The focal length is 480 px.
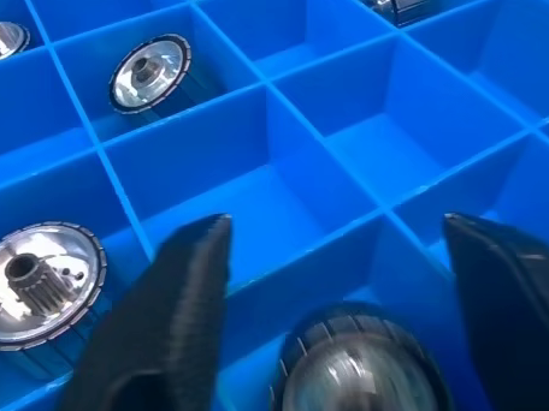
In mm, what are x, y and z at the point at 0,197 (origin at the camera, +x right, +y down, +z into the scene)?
(-74, -2, 128)

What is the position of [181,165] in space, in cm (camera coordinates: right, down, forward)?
(-3.0, -1.3, 15.2)

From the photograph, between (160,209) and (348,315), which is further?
(160,209)

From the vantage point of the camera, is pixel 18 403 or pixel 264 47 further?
pixel 264 47

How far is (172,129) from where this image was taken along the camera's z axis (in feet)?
0.466

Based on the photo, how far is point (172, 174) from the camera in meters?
0.152

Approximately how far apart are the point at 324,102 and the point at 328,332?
0.289 ft

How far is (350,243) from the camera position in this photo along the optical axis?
118mm

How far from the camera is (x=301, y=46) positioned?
21.2 cm

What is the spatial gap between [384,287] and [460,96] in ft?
0.222

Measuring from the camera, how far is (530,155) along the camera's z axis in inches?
5.28

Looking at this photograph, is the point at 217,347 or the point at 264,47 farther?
the point at 264,47

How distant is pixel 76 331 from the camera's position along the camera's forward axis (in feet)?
0.389

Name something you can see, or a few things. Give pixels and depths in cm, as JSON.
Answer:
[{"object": "roller", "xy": [359, 400], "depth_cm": 9.7}]

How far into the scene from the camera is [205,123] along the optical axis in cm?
14.7

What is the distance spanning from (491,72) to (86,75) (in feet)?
0.529

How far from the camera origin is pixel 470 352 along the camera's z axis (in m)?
0.097

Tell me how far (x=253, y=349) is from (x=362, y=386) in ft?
0.125
